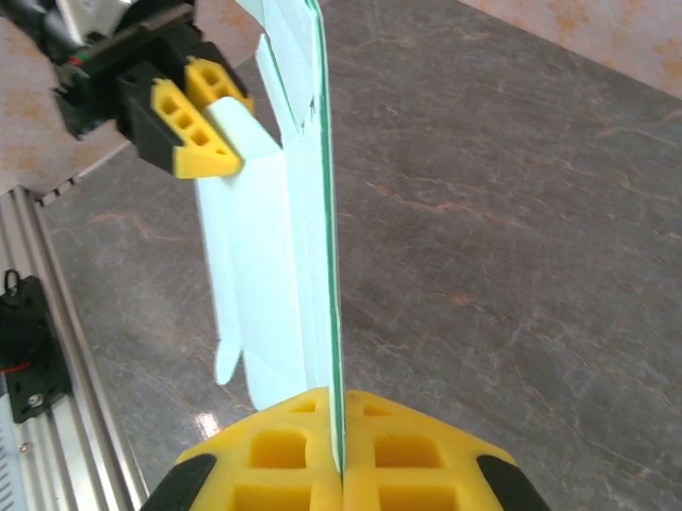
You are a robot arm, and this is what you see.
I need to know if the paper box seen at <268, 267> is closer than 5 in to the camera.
No.
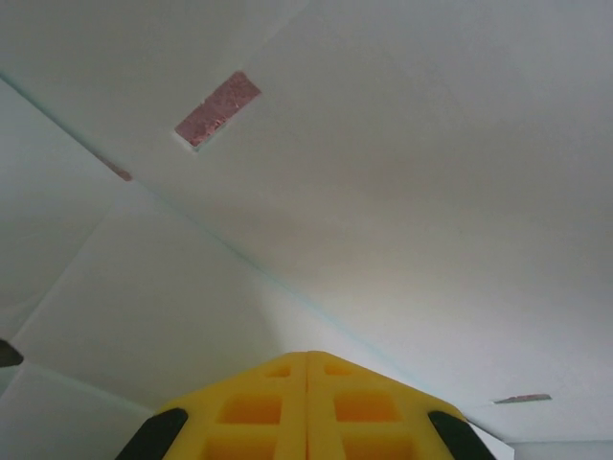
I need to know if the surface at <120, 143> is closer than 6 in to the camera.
Yes.
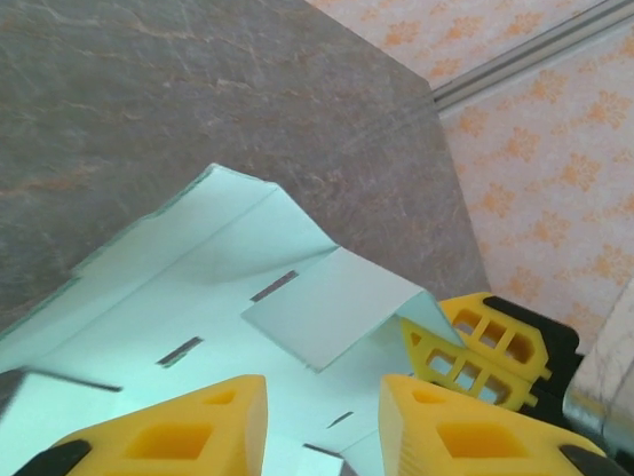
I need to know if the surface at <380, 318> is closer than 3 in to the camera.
No.
